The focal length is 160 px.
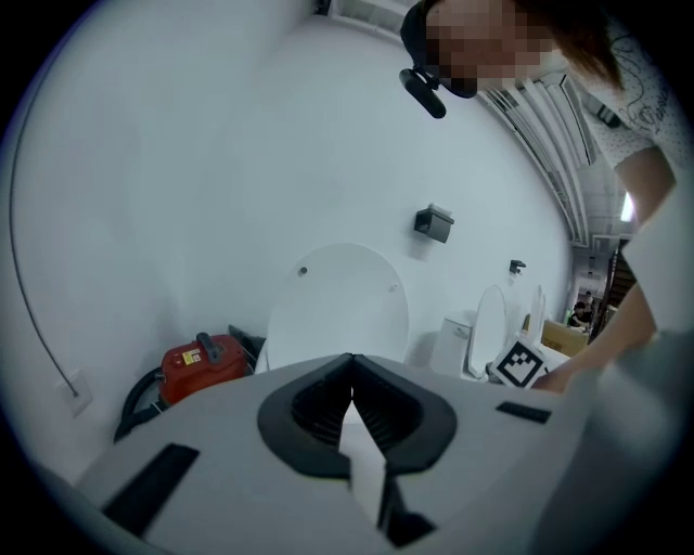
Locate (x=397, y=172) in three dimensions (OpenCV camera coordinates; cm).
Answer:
(24.7, -53.1, 73.7)

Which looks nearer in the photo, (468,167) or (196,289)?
(196,289)

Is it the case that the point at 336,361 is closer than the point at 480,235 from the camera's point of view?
Yes

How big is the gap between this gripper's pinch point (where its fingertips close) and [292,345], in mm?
306

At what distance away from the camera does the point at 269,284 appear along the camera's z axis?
66.9 cm

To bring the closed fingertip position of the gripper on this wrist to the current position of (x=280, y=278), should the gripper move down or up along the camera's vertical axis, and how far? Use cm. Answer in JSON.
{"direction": "up", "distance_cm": 4.7}

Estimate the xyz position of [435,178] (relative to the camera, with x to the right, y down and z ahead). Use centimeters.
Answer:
(49.3, -56.3, 79.2)

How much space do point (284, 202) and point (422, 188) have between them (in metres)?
0.706

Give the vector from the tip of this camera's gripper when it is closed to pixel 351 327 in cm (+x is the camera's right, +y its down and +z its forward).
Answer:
(-0.1, 8.3, 31.3)

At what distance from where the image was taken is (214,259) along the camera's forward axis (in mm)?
596

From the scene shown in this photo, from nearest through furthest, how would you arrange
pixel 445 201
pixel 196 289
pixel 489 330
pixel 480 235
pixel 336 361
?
pixel 336 361
pixel 196 289
pixel 489 330
pixel 445 201
pixel 480 235

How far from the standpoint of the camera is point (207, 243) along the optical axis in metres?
0.579

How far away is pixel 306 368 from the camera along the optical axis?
0.284ft

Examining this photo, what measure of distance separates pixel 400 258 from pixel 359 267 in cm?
45.0

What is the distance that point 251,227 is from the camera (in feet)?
2.041

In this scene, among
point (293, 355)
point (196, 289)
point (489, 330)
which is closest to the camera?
point (293, 355)

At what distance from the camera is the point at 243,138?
0.539 meters

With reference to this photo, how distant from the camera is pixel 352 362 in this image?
0.098 m

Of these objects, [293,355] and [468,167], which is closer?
[293,355]

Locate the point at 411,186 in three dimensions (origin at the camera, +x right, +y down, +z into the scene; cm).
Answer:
(32.7, -47.0, 76.6)

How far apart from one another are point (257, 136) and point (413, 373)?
3.157 feet

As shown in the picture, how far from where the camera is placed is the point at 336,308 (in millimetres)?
411

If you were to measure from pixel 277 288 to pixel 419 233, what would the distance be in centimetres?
75.2

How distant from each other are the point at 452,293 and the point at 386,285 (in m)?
0.721

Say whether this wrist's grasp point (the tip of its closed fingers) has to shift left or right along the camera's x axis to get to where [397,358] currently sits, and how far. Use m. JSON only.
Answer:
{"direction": "right", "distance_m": 0.131}

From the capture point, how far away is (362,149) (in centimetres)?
68.1

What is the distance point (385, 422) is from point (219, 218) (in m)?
0.841
